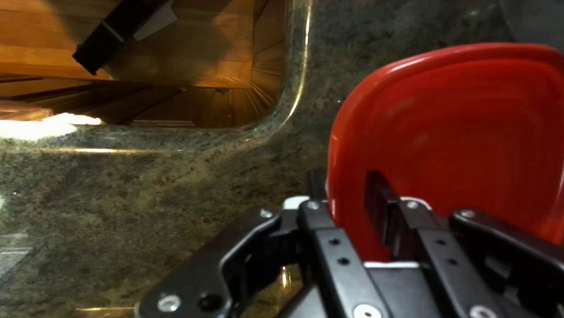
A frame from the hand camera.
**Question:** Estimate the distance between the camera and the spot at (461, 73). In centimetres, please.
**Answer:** From the viewpoint of this photo, the spot at (461, 73) is 15.8 cm away.

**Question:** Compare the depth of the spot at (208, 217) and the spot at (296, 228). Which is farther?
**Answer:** Ranking the spot at (208, 217) and the spot at (296, 228) by depth, the farther comes out as the spot at (208, 217).

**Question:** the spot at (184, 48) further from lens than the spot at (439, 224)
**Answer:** Yes.

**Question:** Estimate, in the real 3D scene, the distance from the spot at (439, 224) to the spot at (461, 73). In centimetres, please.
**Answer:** The real-world distance between the spot at (439, 224) and the spot at (461, 73) is approximately 8.2 cm.

